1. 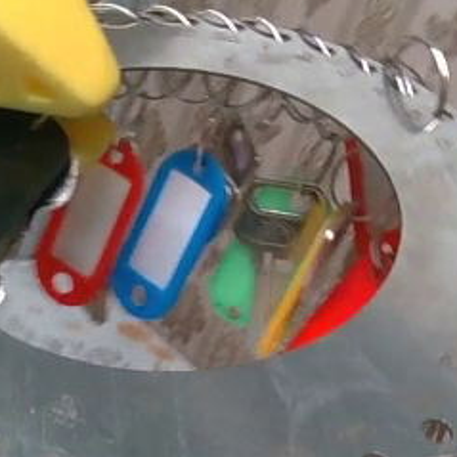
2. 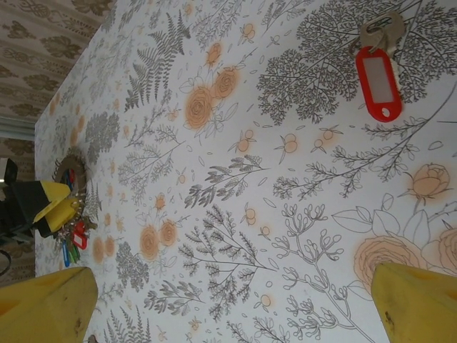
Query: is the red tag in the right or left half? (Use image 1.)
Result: left
